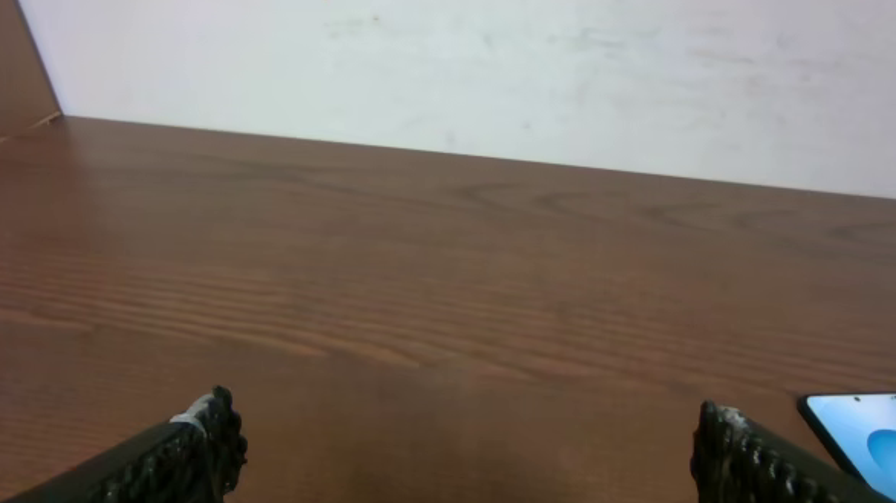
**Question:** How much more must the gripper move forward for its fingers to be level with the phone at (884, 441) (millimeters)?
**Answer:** 140

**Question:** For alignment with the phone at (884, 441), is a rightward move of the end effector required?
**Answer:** Yep

